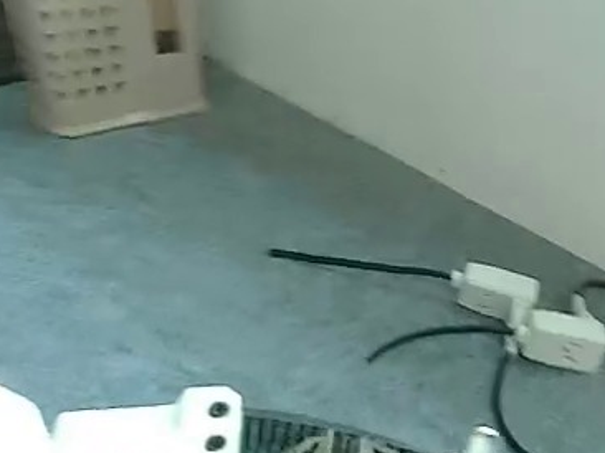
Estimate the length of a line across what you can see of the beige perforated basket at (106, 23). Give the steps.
Physical size ≈ 16.1 cm
Edge pixels: (8, 23), (197, 11)
Size in the image = sqrt((197 - 8)^2 + (23 - 11)^2) = 189 px
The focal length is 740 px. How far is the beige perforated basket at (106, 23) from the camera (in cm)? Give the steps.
Distance from the camera = focal length * physical size / size in the image = 740 * 16.1 / 189 = 63.0 cm
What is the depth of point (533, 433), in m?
0.460
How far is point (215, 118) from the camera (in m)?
0.715
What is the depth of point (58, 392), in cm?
43.9
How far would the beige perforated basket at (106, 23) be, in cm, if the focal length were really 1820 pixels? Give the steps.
Distance from the camera = focal length * physical size / size in the image = 1820 * 16.1 / 189 = 155.0 cm
